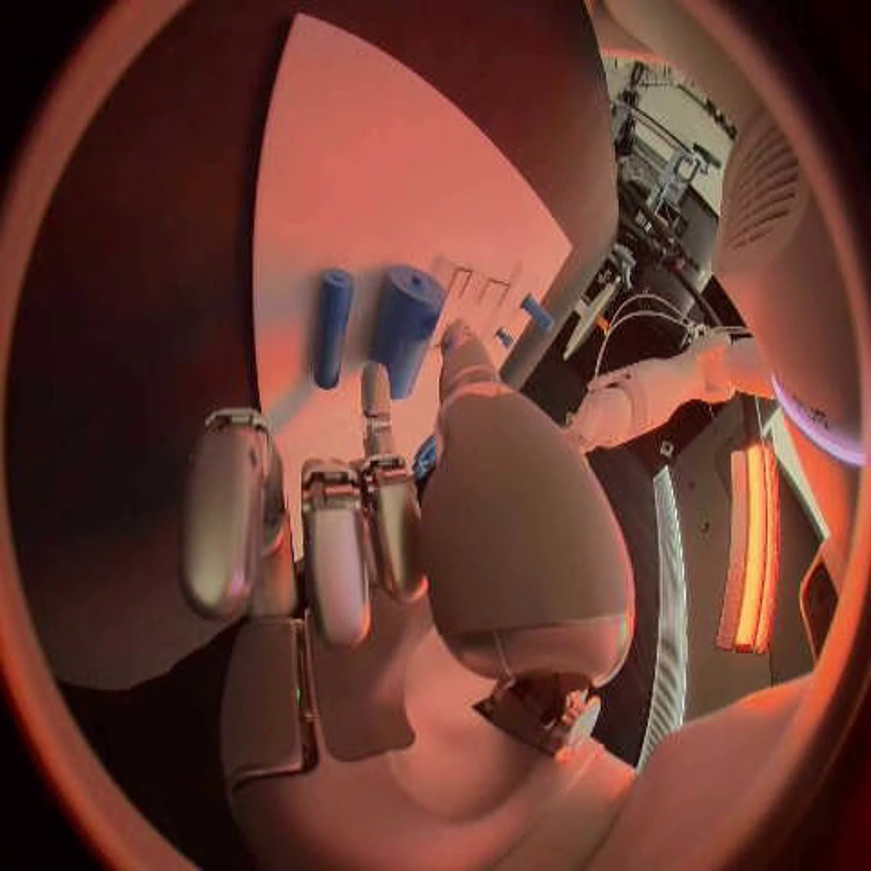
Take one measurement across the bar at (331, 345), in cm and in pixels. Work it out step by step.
Actual size: about 5.1 cm
Edge pixels: (327, 389), (339, 268)
Size in the image = sqrt((339 - 327)^2 + (389 - 268)^2) = 122 px
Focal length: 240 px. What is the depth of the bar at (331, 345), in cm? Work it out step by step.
Distance = focal length * actual size / size in the image = 240 * 5.1 / 122 = 10.0 cm
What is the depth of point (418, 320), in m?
0.119
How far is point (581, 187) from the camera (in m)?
0.194
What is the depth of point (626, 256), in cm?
88.4
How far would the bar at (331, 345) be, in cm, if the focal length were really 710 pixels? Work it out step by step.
Distance = focal length * actual size / size in the image = 710 * 5.1 / 122 = 29.7 cm
